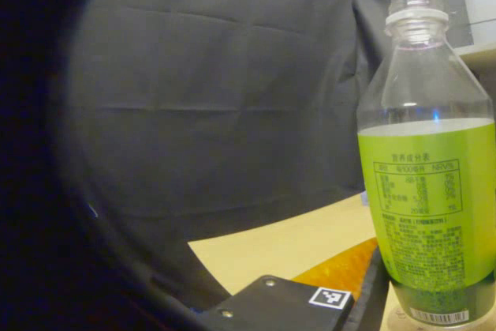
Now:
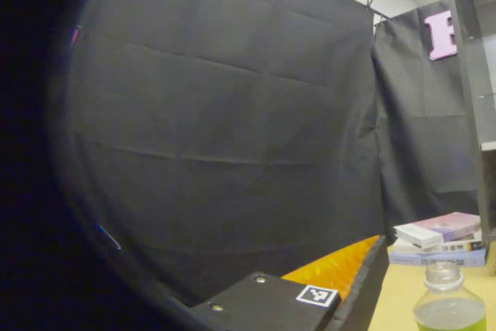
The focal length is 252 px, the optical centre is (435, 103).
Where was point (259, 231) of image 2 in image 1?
[236, 183]
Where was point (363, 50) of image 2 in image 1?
[345, 3]
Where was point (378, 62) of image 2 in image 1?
[359, 13]
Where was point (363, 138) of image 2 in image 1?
[342, 84]
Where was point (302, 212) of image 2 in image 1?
[280, 162]
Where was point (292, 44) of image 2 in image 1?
out of view
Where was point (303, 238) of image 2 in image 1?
[281, 189]
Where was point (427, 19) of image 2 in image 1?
out of view
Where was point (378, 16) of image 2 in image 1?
out of view
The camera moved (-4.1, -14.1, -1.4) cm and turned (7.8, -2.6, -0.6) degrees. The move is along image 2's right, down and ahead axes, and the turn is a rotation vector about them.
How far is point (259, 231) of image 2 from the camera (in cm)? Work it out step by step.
Same point in image 1: (236, 183)
Lens distortion: too large to triangulate
Depth by eye ≈ 70.0 cm
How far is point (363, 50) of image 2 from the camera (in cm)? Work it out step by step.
Same point in image 1: (345, 3)
Lens distortion: too large to triangulate
Depth by eye ≈ 153.7 cm
